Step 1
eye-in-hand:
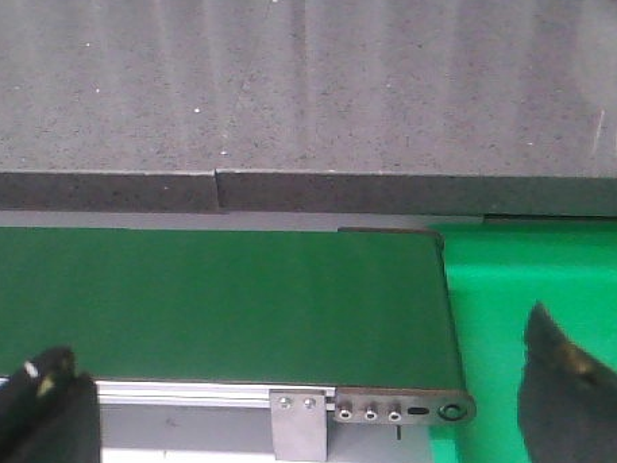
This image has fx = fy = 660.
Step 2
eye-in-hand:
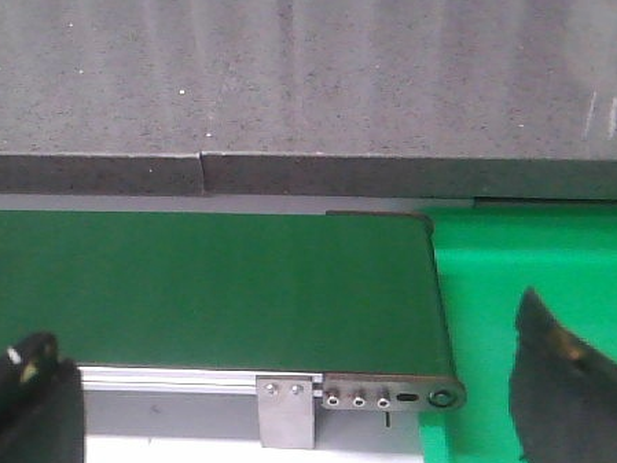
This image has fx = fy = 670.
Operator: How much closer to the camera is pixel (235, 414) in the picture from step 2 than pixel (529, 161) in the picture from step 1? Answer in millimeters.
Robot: 86
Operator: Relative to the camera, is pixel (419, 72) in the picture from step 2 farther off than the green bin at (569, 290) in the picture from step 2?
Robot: yes
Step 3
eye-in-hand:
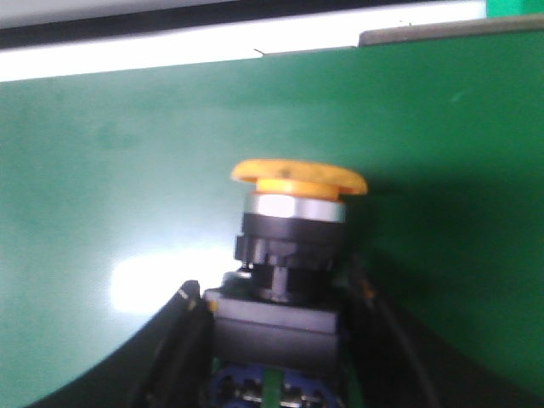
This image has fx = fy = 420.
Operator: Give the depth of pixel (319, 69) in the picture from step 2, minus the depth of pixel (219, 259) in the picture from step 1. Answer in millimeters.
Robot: 171
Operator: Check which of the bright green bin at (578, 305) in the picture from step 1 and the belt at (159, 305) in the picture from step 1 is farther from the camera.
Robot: bright green bin
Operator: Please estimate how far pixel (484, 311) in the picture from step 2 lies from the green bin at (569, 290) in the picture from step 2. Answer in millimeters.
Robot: 73
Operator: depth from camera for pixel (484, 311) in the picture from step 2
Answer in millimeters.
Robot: 533
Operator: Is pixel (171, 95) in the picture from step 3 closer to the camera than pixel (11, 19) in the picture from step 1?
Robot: yes
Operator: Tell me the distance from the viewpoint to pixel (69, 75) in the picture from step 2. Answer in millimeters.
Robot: 652
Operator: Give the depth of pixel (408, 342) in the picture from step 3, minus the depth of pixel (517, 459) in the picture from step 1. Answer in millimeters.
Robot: -357
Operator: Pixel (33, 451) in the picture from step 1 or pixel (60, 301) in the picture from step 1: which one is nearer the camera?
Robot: pixel (33, 451) in the picture from step 1
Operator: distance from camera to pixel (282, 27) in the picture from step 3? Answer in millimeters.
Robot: 227
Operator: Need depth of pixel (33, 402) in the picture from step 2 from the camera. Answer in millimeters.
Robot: 98
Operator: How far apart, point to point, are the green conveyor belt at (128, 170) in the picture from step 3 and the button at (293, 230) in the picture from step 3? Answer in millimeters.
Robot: 75
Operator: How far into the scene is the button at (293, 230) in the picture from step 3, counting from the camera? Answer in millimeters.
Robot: 97
